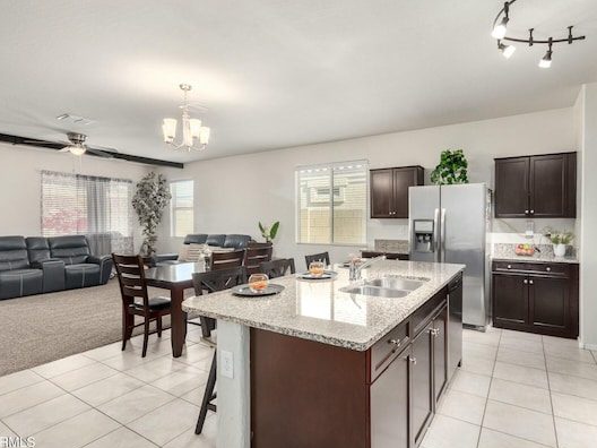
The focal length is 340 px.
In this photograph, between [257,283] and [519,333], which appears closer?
[257,283]

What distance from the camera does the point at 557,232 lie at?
4204 millimetres

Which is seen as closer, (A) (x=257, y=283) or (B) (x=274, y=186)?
(A) (x=257, y=283)

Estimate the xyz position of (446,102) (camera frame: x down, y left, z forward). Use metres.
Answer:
(-1.45, -1.77, 4.00)

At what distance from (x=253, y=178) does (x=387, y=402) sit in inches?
245

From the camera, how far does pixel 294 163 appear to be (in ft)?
21.9

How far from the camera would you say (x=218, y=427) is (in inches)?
67.5

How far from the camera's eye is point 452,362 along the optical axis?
268 centimetres

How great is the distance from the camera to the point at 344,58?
297 centimetres

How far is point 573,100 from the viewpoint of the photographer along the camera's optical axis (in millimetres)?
3852

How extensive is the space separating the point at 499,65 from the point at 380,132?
8.34 ft

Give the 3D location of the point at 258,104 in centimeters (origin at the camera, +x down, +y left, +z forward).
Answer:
(-146, 48, 422)

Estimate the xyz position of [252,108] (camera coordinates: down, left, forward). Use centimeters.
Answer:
(-146, 57, 435)

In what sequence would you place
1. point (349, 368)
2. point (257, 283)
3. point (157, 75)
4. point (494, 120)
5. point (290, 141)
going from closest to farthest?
point (349, 368) < point (257, 283) < point (157, 75) < point (494, 120) < point (290, 141)

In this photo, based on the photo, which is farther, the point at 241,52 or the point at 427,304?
the point at 241,52

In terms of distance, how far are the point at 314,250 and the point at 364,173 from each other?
5.57 ft

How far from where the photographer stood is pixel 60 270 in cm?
649

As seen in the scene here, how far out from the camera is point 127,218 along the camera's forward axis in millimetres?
8519

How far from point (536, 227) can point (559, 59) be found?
7.29ft

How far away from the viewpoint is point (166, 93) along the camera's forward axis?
3873mm

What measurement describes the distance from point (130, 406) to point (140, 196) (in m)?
6.72

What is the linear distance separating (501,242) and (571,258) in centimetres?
80

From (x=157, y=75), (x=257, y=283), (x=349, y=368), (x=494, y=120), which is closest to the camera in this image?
(x=349, y=368)
